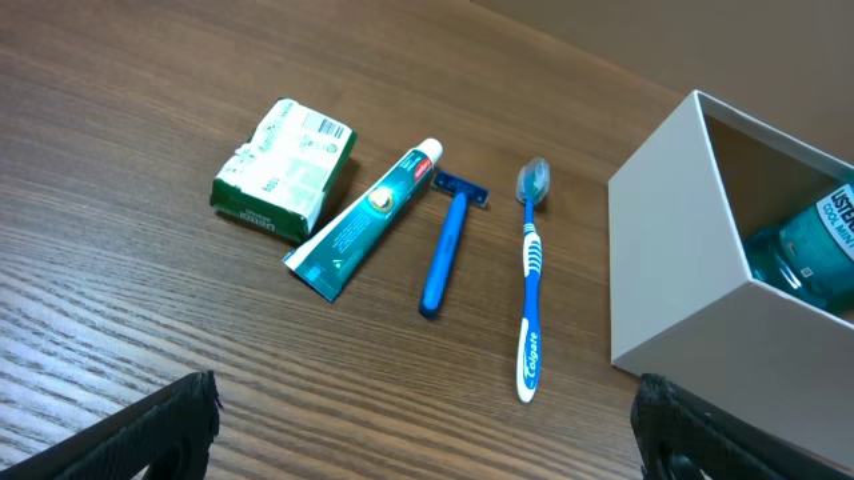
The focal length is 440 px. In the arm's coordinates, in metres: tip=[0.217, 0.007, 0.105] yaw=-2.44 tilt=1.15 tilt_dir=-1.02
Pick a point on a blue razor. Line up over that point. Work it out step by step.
Blue razor: at (467, 192)
Spot straight below the gripper: below the image
Offset right in the image ≈ 0.067 m
Offset up in the image ≈ 0.187 m
Image right, in the arm's axes = (cos(yaw), sin(yaw)) = (cos(-2.44), sin(-2.44)) = (-0.764, -0.645)
Image up, in the arm's axes = (-sin(yaw), cos(yaw)) = (0.645, -0.764)
Move = offset right × image right + offset up × image up = 0.067 × (-0.764, -0.645) + 0.187 × (0.645, -0.764) = (0.069, -0.186) m
Target = tip + move = (0.217, 0.007) + (0.069, -0.186) = (0.286, -0.179) m
Distance to move = √(0.069² + (-0.186)²) = 0.198 m
Lined up before moving (within 0.02 m)? 0.198 ≥ 0.02, so no
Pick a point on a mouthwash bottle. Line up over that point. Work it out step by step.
Mouthwash bottle: at (798, 252)
Spot straight below the gripper: below the image
Offset right in the image ≈ 0.316 m
Offset up in the image ≈ 0.161 m
Image right, in the arm's axes = (cos(yaw), sin(yaw)) = (cos(-2.44), sin(-2.44)) = (-0.764, -0.645)
Image up, in the arm's axes = (-sin(yaw), cos(yaw)) = (0.645, -0.764)
Move = offset right × image right + offset up × image up = 0.316 × (-0.764, -0.645) + 0.161 × (0.645, -0.764) = (-0.138, -0.327) m
Target = tip + move = (0.217, 0.007) + (-0.138, -0.327) = (0.079, -0.320) m
Distance to move = √((-0.138)² + (-0.327)²) = 0.355 m
Lined up before moving (within 0.02 m)? 0.355 ≥ 0.02, so no
